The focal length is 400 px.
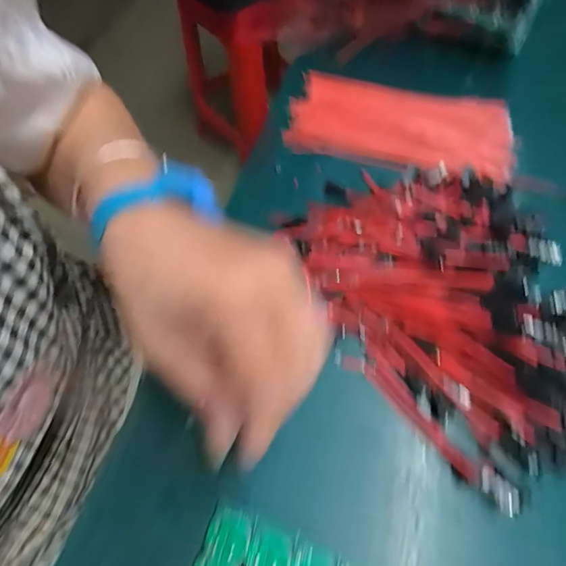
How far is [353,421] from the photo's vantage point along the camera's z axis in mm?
234

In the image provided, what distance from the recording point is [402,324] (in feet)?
0.819

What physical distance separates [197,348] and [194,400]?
0.027m

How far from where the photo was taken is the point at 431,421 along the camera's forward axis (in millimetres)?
229

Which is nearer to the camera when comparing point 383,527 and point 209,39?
point 383,527

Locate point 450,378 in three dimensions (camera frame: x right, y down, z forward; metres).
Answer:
(0.098, 0.056, 0.232)

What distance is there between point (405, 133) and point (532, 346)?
0.657 feet

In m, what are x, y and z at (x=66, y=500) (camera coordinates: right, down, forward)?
(-0.142, 0.143, 0.260)

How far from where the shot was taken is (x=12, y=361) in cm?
18.1

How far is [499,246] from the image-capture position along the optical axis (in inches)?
10.17

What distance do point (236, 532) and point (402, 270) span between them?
0.179 m

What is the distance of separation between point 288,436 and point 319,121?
0.844 ft

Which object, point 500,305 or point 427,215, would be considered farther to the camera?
point 427,215

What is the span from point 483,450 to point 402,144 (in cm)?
23.9

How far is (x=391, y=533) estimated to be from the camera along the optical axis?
0.665 feet

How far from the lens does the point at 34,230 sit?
0.612ft

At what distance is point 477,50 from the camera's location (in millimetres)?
405

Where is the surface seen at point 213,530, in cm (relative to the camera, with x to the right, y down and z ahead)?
(-3.6, 12.8, 20.5)

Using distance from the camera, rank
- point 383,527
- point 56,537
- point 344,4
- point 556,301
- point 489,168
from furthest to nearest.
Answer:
point 344,4 > point 489,168 > point 56,537 > point 556,301 > point 383,527

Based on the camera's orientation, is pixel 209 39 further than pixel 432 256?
Yes

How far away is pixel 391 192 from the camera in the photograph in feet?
0.949

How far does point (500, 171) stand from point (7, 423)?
14.44 inches

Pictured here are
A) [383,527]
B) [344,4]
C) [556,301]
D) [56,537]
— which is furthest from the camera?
[344,4]
